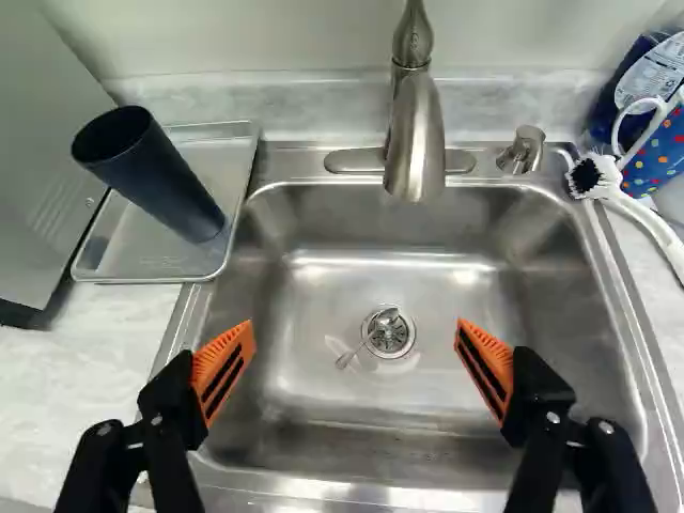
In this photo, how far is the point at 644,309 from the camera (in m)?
0.322

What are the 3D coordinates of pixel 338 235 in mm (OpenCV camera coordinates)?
(-30, -67, 558)

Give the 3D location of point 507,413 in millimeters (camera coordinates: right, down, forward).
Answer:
(72, 68, 118)

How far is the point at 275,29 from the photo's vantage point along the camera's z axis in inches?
14.77

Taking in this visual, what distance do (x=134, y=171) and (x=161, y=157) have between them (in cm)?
3.2

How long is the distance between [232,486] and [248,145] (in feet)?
1.686

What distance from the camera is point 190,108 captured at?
1.523 ft

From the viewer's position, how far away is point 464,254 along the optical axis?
0.571 m

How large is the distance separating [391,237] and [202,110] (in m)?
0.433

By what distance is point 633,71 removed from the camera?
1.081ft

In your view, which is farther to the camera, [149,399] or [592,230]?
[592,230]

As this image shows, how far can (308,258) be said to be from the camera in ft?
1.932

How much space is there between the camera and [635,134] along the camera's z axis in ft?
1.192

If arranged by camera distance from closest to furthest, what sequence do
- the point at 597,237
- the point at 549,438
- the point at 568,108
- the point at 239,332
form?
the point at 549,438 < the point at 239,332 < the point at 597,237 < the point at 568,108

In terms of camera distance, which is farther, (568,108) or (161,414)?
(568,108)

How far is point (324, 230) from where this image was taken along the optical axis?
54.7 centimetres

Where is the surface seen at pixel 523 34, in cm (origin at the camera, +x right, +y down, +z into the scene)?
(25.0, -33.9, 36.2)

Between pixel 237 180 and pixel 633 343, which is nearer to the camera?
pixel 633 343

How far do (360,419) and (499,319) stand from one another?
335 mm

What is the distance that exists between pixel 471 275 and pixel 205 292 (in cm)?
51.9

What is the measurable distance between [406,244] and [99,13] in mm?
632

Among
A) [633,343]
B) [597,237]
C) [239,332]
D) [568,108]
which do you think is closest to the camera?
[239,332]

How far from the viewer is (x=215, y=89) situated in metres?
0.435
